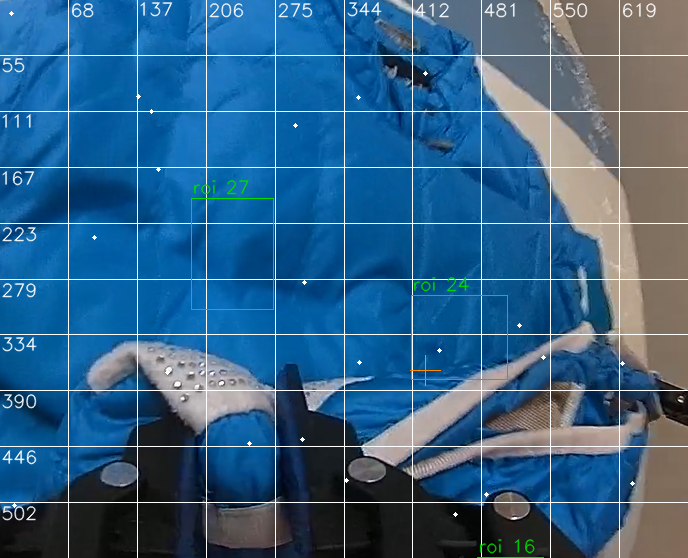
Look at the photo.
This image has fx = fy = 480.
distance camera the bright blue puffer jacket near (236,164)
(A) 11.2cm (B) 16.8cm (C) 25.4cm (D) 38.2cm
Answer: (B) 16.8cm
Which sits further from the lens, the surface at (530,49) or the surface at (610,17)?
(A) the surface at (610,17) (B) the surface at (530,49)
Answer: (A) the surface at (610,17)
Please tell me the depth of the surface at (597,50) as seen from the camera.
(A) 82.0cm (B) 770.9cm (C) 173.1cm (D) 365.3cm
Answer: (A) 82.0cm
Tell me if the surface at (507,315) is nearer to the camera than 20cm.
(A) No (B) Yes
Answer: (A) No
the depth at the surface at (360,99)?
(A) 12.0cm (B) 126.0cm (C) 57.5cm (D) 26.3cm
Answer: (D) 26.3cm
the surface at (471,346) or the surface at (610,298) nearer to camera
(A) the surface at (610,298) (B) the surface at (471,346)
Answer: (B) the surface at (471,346)
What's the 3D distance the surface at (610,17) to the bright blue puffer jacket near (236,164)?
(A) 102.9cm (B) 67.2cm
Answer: (A) 102.9cm
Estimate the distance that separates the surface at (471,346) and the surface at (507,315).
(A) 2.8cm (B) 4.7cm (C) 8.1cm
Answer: (B) 4.7cm
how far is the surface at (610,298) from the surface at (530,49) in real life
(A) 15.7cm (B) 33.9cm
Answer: (B) 33.9cm
